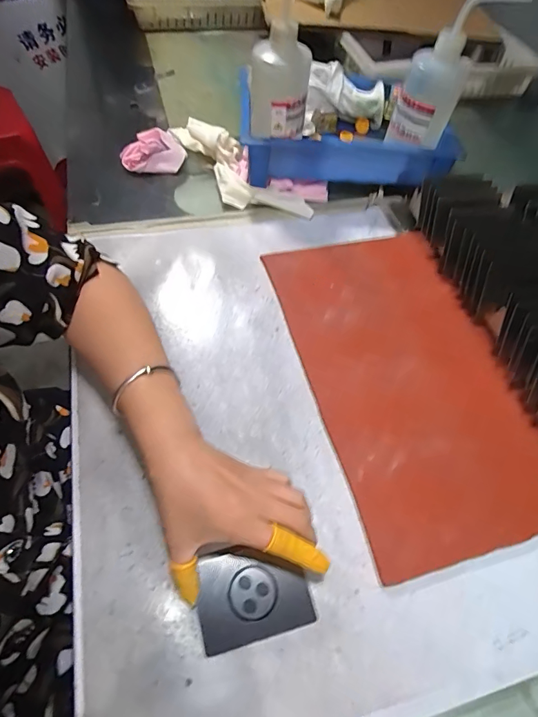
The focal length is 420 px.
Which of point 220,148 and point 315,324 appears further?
point 220,148

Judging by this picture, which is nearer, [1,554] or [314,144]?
[1,554]

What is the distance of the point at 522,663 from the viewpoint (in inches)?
12.52

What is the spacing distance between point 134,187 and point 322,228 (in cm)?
126.8

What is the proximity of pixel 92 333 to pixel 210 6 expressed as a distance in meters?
0.972

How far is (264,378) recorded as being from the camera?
1.436ft

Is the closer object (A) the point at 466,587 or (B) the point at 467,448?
(A) the point at 466,587

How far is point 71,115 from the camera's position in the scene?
1476 mm

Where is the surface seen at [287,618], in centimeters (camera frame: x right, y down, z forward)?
(1.4, 20.0, 32.1)

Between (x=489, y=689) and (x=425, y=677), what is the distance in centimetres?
4.8

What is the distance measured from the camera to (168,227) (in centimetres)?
56.3

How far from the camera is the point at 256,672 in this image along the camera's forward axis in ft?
0.990

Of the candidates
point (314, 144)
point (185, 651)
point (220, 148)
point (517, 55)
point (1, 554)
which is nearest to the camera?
point (1, 554)

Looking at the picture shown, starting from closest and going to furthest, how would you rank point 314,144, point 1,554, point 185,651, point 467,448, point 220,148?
point 1,554, point 185,651, point 467,448, point 314,144, point 220,148

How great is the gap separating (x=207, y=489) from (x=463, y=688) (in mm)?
239

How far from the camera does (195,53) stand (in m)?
0.943

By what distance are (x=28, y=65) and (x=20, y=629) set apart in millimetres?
1696

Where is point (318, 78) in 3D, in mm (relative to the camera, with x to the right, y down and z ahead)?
(76, -431, 640)

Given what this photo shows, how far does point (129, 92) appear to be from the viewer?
1435 mm

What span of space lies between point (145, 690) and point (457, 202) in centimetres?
56.2

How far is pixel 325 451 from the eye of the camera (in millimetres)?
398

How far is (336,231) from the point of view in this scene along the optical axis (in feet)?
1.921

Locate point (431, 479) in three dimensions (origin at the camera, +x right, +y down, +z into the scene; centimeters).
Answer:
(14.9, 11.1, 38.2)
